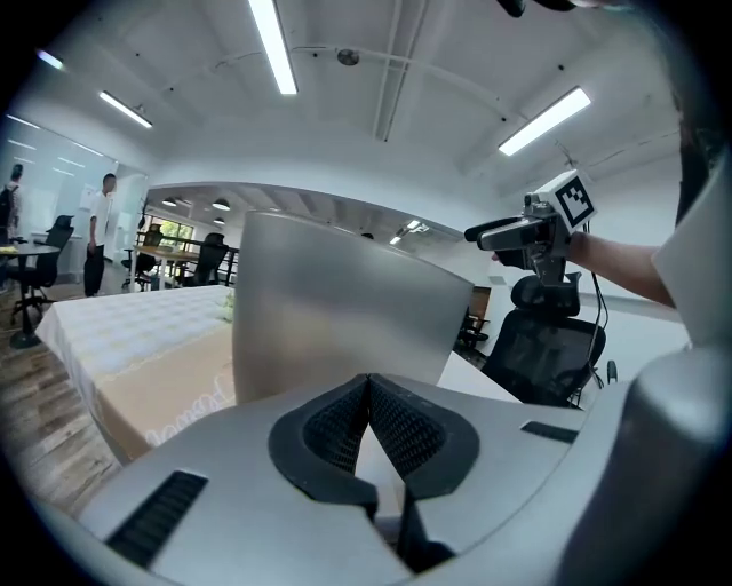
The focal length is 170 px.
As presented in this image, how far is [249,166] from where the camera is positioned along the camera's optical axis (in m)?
2.531

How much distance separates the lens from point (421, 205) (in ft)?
9.637

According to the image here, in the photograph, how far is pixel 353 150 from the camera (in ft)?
8.825

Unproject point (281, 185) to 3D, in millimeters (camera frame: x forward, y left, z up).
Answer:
(2673, 1513, 1895)

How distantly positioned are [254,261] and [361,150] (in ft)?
11.961

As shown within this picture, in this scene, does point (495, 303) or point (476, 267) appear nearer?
point (495, 303)

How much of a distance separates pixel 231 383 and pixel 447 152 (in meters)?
4.171

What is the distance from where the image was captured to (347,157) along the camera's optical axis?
8.874 ft

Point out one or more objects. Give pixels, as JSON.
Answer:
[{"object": "white ceiling", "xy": [378, 116]}]

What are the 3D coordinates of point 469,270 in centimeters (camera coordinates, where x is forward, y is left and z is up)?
(435.3, -285.6, 55.6)

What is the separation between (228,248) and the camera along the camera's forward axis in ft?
7.314

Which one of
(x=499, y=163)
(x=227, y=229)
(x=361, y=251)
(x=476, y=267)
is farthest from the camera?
(x=227, y=229)

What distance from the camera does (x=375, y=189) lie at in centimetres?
284.2

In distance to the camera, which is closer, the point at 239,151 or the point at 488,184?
the point at 239,151

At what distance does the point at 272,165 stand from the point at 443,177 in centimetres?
327.3

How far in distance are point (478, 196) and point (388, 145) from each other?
2.104 metres

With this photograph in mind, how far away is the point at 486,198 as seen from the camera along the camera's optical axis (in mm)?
3012

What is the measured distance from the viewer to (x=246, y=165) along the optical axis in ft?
8.254
